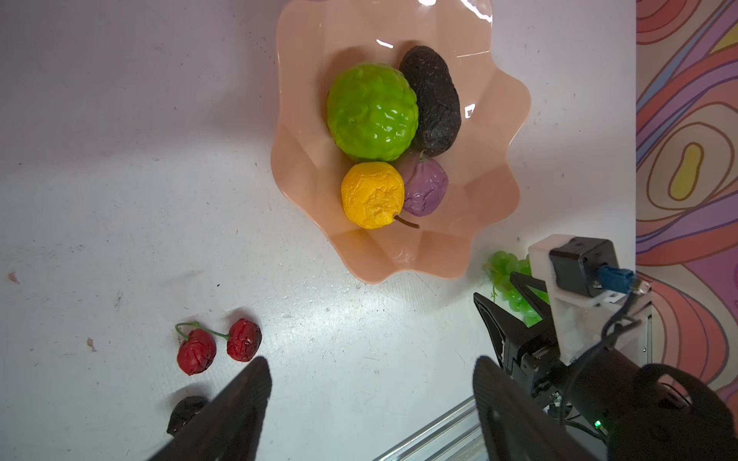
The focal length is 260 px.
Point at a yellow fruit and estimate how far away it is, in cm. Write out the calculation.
Position in the image: (371, 195)
Edge pixels: (341, 198), (404, 193)
Size in the image = sqrt((404 - 341)**2 + (198 - 193)**2) = 63 px
Actual size ~ 5.1 cm
Distance from the camera = focal length * actual size / size in the image = 260 * 5.1 / 63 = 21.0 cm
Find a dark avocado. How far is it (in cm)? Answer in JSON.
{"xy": [433, 100], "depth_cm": 22.7}
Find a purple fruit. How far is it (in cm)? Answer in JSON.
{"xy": [424, 187], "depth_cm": 22.9}
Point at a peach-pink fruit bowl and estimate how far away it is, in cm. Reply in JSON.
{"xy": [304, 167], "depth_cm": 20.4}
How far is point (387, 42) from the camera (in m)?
0.238
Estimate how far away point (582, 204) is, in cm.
42.1
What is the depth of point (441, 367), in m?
0.338
